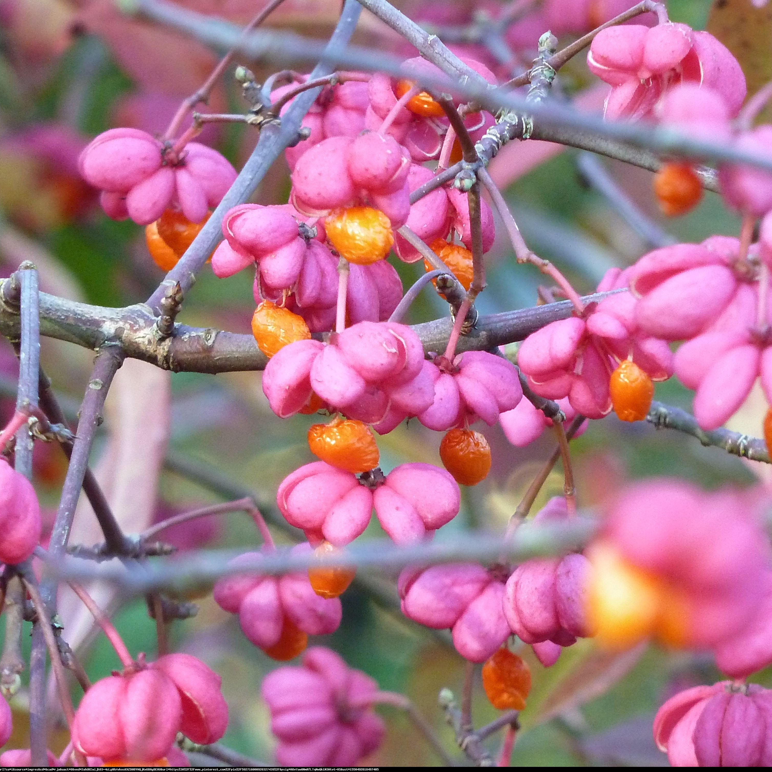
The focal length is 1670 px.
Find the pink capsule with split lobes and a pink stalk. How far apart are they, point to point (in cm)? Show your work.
Pink capsule with split lobes: pixel (458, 605), depth ≈ 15.3 cm
Pink stalk: pixel (105, 627), depth ≈ 14.0 cm
Difference across the image ≈ 3.0 cm
Depth difference = 15.3 − 14.0 = 1.3 cm
Distance = √(difference across the image² + depth difference²) = √(3.0² + 1.3²) = 3.3 cm
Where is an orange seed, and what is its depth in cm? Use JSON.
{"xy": [345, 445], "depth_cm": 14.3}
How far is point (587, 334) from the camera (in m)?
0.147
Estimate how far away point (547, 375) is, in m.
0.148
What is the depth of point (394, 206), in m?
0.142
